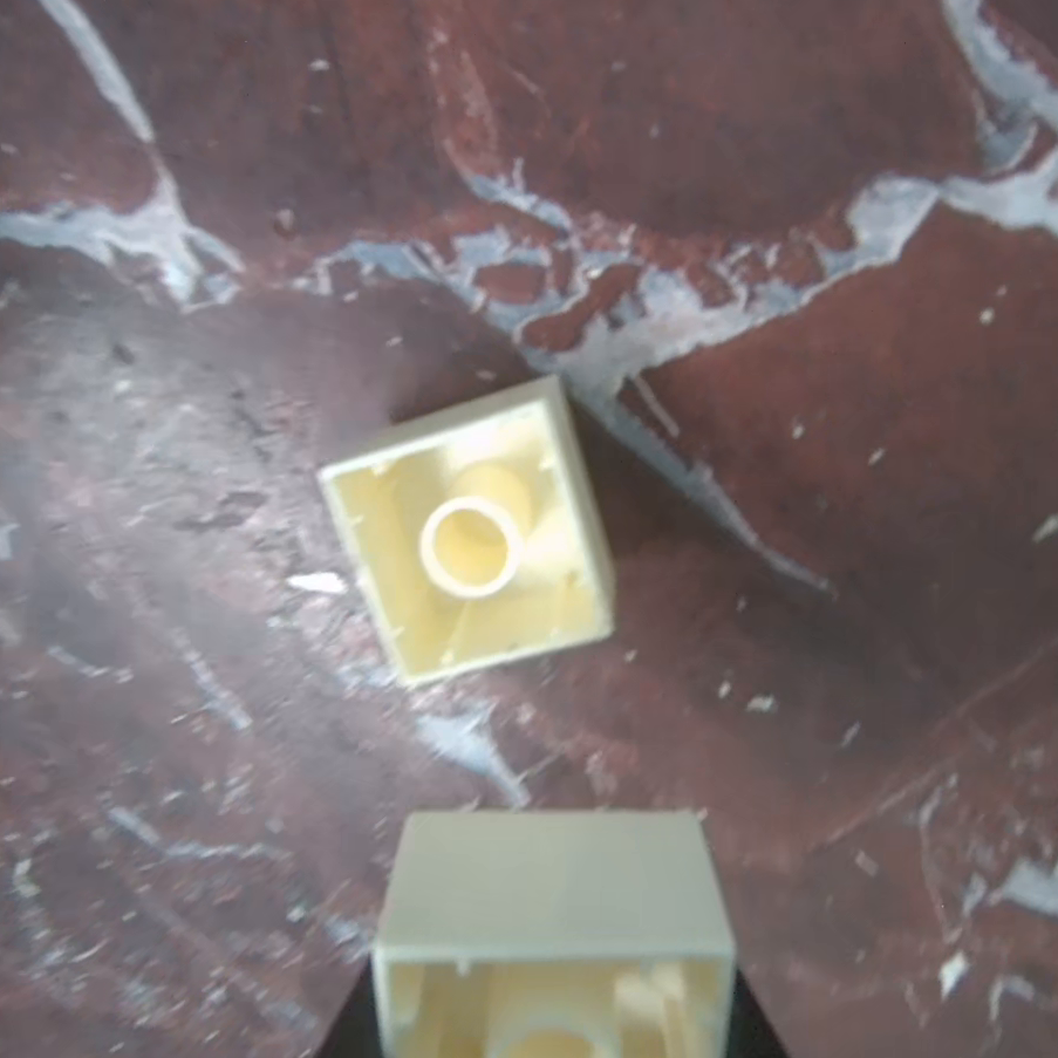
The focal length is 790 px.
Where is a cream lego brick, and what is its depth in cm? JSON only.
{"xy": [553, 960], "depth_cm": 7.0}
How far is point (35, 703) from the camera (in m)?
0.15
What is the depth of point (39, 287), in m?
0.12
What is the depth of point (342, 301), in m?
0.12
